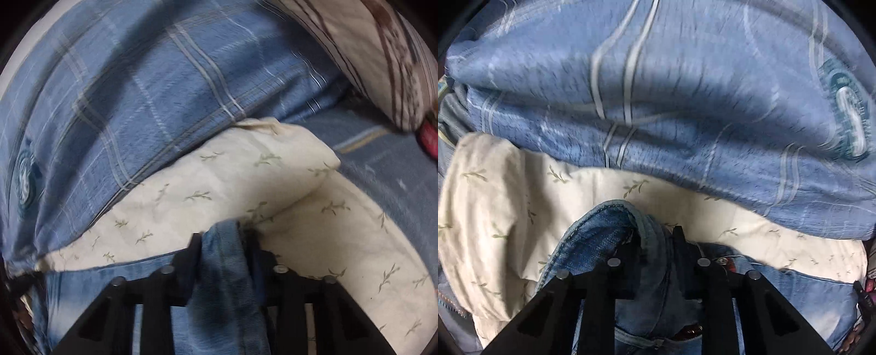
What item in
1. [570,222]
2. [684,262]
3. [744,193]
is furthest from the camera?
[744,193]

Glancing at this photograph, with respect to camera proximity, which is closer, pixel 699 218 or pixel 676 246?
pixel 676 246

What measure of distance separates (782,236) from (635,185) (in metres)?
0.160

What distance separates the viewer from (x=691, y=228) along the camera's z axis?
5.09 inches

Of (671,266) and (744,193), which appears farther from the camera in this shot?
(744,193)

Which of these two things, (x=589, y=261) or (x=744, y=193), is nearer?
(x=589, y=261)

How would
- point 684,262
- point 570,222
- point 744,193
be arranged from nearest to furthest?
point 684,262 → point 570,222 → point 744,193

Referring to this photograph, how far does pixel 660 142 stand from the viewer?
11.3 cm

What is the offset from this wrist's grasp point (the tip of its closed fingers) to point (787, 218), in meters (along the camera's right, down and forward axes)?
(0.143, -0.001, 0.008)

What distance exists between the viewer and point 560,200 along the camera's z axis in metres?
0.108

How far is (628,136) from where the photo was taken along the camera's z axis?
11.0cm

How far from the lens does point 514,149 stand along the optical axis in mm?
89

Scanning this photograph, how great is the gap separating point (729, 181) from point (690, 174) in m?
0.032

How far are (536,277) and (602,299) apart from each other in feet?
0.235

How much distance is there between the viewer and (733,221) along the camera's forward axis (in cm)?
13.8

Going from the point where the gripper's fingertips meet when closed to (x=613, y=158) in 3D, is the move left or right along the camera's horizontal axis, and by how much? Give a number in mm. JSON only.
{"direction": "left", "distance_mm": 31}

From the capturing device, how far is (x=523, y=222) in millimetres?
89

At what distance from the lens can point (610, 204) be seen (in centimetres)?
9.8

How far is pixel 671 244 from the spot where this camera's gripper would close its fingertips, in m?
0.033

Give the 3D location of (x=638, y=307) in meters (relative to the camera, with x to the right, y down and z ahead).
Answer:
(-0.010, 0.067, 0.076)

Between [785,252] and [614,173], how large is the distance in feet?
0.619

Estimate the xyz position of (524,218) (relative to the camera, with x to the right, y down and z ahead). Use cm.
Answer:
(-9.4, 2.2, 9.1)

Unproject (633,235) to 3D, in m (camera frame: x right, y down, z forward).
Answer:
(-0.014, 0.029, 0.099)

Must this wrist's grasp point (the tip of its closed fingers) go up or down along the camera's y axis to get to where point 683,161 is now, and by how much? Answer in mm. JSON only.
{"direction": "up", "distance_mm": 54}

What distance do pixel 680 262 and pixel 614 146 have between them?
0.286 ft

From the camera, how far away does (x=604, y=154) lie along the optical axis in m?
0.117
